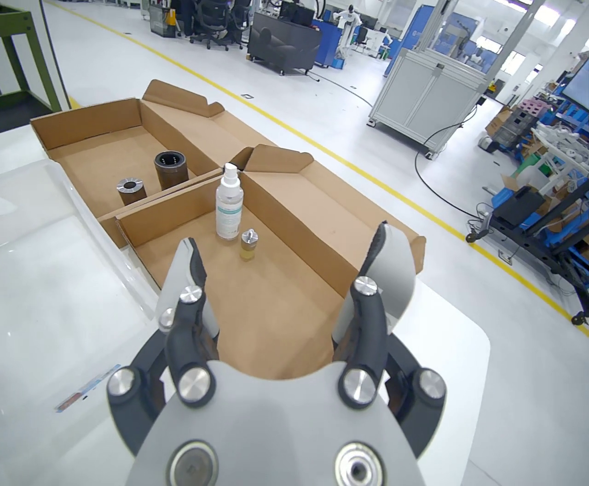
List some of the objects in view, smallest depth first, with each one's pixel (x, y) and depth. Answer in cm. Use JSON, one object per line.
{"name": "white spray bottle", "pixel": [229, 193], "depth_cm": 30.6}
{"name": "open cardboard box", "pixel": [276, 311], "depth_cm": 32.5}
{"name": "small glass bottle", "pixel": [249, 238], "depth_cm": 33.4}
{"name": "dark metal cylinder", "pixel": [130, 190], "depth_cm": 33.8}
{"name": "dark metal cylinder", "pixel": [171, 168], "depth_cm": 36.2}
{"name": "open cardboard box", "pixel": [97, 147], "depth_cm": 44.9}
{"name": "black office chair", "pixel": [212, 16], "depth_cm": 304.2}
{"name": "black office chair", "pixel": [239, 18], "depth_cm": 329.5}
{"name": "open cardboard box", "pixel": [505, 113], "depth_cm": 332.7}
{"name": "blue cabinet", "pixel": [331, 33], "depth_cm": 351.5}
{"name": "black office chair", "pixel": [360, 41], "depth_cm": 598.6}

